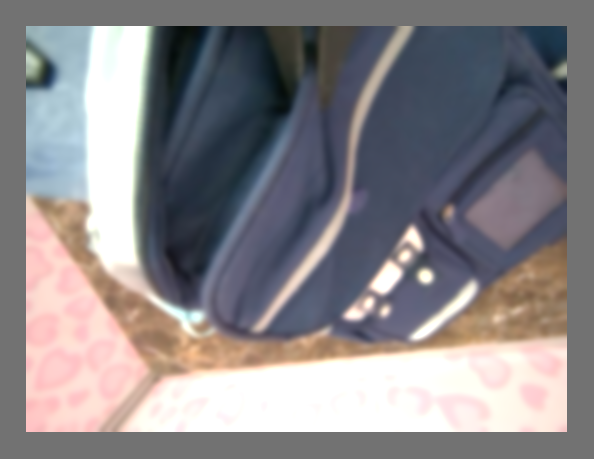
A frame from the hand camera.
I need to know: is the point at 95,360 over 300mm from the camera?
Yes.
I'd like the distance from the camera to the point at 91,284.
550mm.
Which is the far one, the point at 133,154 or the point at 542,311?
The point at 542,311.
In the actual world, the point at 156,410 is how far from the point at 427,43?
792mm.
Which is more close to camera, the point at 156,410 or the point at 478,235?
The point at 478,235.
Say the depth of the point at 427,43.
130mm.
